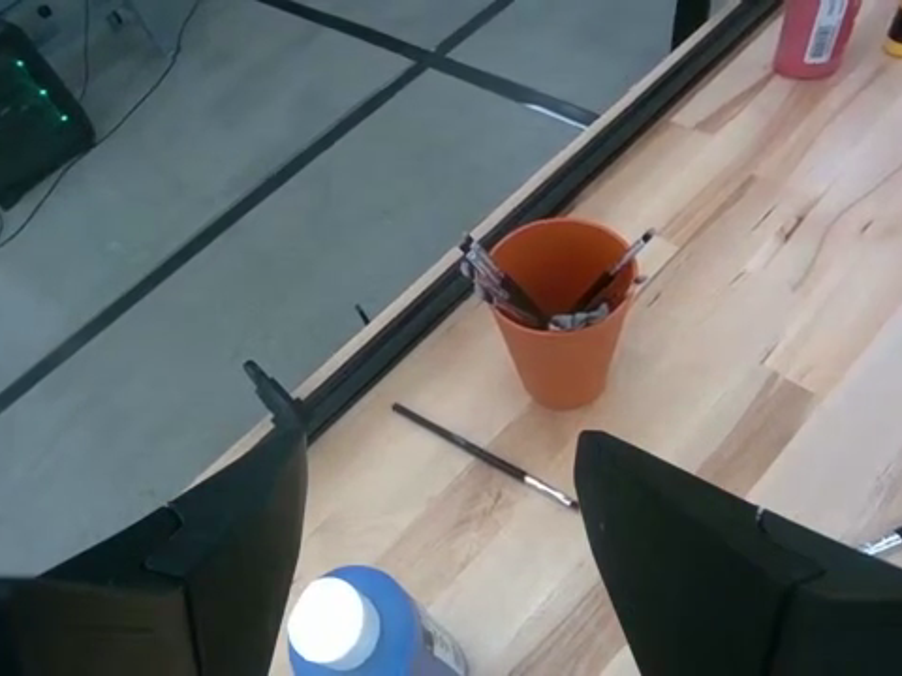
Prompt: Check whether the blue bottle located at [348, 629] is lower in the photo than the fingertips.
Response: Yes.

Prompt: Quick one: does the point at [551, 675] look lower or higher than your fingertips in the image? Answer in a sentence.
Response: The point at [551, 675] is lower in the image.

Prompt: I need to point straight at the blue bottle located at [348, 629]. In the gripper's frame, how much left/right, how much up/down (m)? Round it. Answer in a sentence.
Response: The gripper should go 0.03 metres to the left and 0.10 metres down.

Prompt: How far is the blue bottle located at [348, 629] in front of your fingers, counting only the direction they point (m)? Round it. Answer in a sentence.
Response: I'd say 0.06 metres.

